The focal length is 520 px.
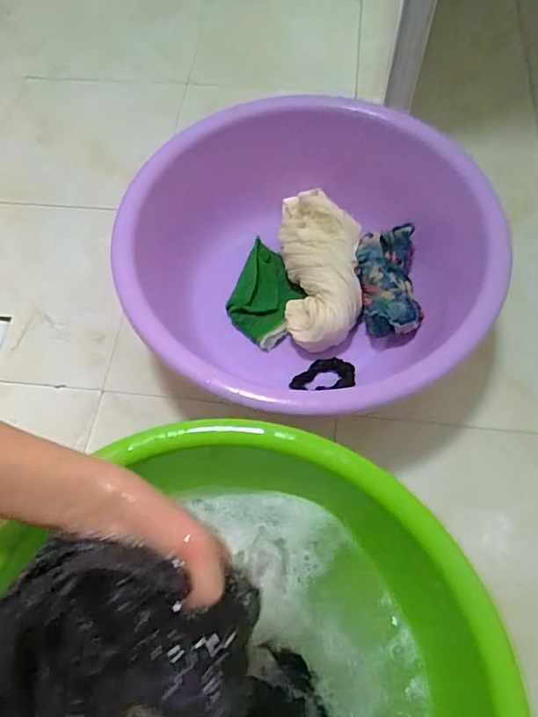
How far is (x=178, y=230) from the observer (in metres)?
0.720

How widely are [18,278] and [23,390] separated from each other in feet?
0.587

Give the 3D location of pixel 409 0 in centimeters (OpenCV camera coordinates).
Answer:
(18.2, -46.4, 67.8)

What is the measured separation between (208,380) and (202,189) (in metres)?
0.317

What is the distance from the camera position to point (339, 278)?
0.639 metres

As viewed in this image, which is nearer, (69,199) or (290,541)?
(290,541)

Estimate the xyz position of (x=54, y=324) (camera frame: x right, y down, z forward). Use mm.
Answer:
(-292, -46, 712)

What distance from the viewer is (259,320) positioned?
0.689 metres

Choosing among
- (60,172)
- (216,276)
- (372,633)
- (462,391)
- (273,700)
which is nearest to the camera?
(273,700)

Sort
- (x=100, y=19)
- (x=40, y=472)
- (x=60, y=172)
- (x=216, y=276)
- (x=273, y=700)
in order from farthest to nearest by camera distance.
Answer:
(x=100, y=19), (x=60, y=172), (x=216, y=276), (x=273, y=700), (x=40, y=472)

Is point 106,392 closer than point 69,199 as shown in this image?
Yes

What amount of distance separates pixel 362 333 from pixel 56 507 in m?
0.452

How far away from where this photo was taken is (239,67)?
1.056 meters

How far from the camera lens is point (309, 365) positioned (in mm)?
668

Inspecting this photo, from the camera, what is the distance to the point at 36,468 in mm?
356

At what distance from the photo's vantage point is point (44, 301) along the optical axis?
725mm

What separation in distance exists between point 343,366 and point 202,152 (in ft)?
1.072

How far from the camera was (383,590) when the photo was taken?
0.508 metres

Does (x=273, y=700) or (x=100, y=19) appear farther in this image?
(x=100, y=19)

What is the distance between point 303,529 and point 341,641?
0.104 meters

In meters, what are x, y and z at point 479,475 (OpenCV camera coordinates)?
(0.240, 0.134, 0.596)

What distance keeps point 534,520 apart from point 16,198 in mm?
843

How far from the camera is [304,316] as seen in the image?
25.58 inches
